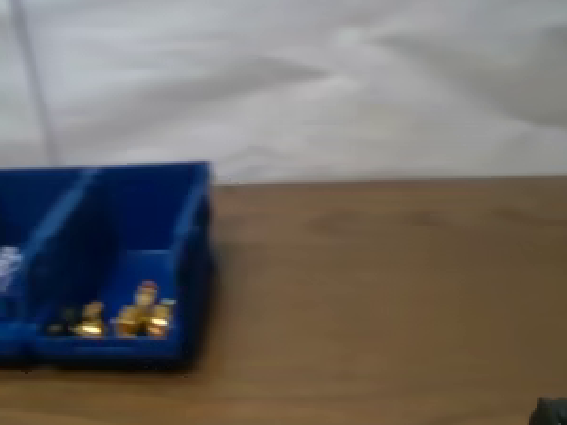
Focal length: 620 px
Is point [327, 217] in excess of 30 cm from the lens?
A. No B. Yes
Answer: B
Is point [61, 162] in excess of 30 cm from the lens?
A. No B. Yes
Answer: B
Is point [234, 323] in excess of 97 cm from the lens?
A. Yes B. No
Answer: B
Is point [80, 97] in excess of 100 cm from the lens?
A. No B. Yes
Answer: A
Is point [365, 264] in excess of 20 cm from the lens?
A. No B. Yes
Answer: B
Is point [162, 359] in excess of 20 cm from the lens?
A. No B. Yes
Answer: B
